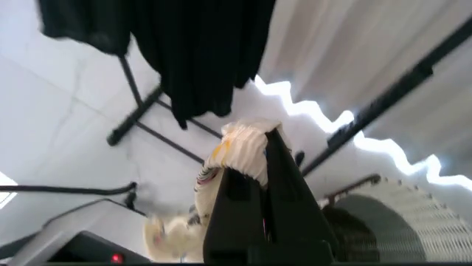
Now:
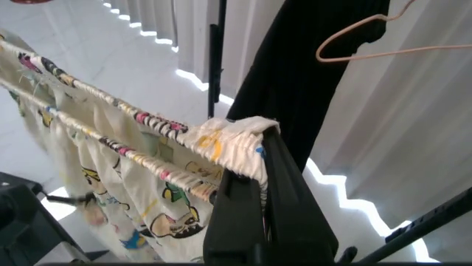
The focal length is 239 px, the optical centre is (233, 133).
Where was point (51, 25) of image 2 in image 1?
out of view
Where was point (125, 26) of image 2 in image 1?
out of view
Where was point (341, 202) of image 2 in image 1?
[288, 109]
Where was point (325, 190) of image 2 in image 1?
[271, 100]
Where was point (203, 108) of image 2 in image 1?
hidden
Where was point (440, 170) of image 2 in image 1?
[375, 58]
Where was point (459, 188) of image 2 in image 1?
[391, 73]
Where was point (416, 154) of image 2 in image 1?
[353, 45]
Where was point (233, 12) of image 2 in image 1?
out of view
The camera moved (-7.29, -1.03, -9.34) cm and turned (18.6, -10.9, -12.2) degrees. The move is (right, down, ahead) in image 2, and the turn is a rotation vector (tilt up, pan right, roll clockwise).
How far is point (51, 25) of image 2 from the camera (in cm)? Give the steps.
Match in image 1: out of view, so can't triangulate
Depth ≈ 192.5 cm
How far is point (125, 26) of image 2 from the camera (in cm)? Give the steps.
Match in image 1: out of view, so can't triangulate
Depth ≈ 203.0 cm
